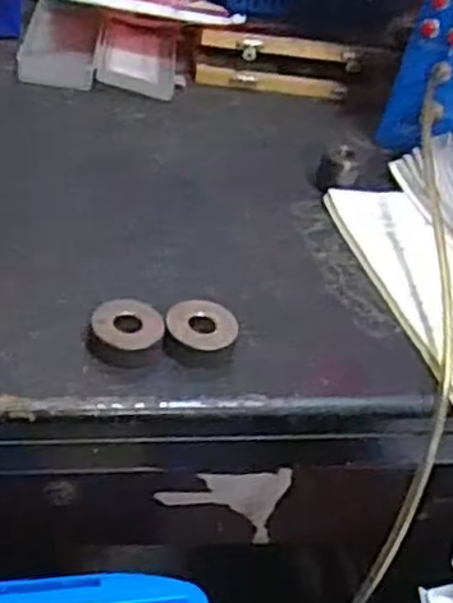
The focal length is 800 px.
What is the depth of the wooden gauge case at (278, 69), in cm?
70.1
